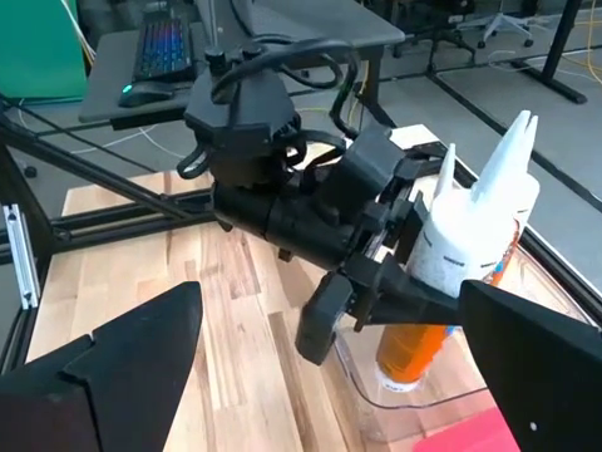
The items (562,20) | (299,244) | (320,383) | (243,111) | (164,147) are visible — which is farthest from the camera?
(562,20)

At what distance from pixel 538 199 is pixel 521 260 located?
1.722 m

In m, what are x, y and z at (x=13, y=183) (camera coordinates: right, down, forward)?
(-0.411, -0.060, 0.568)

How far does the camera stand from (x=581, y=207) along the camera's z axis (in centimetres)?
200.0

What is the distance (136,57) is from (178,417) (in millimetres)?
954

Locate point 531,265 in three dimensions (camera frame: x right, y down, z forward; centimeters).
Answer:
(33.8, 5.8, 59.1)

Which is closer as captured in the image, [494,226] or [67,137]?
[494,226]

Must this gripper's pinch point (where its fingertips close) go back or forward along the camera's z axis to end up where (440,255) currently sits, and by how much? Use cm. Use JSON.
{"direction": "forward", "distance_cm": 14.1}

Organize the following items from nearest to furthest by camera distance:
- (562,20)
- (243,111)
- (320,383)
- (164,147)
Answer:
(243,111)
(320,383)
(164,147)
(562,20)

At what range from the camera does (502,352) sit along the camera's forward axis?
0.087m

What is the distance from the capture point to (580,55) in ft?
10.996

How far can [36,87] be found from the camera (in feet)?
9.527

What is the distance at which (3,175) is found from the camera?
0.554 meters

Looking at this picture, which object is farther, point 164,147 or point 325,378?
point 164,147

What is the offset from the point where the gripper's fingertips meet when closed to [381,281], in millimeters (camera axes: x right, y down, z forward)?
(41, 17, 143)

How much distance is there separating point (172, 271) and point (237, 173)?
39.7 centimetres

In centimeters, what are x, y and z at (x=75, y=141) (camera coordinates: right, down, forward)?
(-147.7, -55.5, 261.9)

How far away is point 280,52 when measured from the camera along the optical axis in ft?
0.806

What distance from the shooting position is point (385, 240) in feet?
0.973

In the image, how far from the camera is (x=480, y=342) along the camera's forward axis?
9.5 cm

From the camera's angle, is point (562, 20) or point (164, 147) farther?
point (562, 20)

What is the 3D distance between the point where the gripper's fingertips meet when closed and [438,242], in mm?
158

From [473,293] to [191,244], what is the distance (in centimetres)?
60.9

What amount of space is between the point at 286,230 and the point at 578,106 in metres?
3.263

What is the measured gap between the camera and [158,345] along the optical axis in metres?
0.079

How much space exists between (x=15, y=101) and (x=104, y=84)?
8.415 feet

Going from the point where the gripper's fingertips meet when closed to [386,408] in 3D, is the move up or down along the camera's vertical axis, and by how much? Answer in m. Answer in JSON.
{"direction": "down", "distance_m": 0.186}
